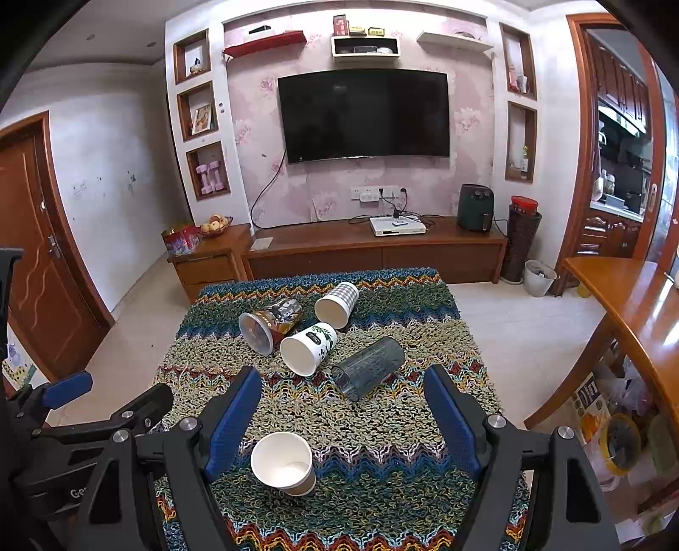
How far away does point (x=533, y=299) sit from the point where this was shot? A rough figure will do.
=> 149 centimetres
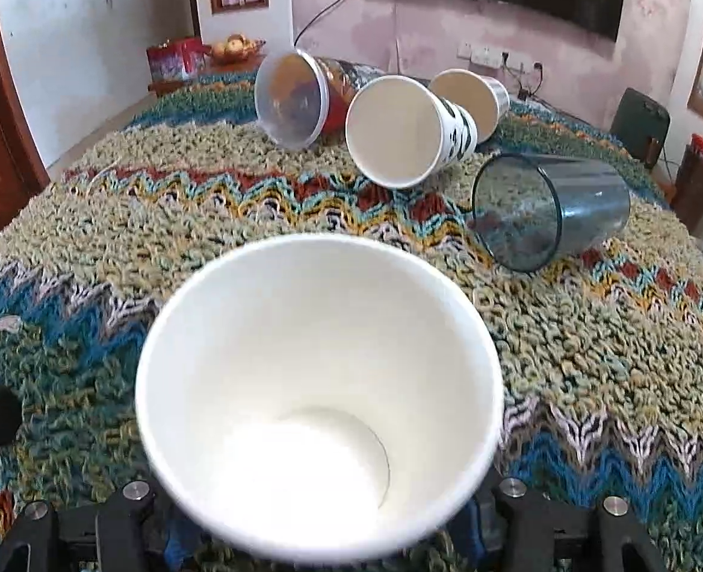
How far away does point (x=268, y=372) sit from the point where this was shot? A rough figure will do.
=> 11 centimetres
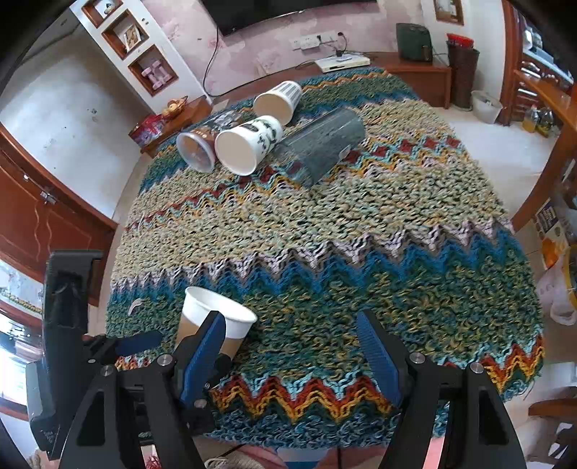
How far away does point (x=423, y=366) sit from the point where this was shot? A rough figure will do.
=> 7 centimetres
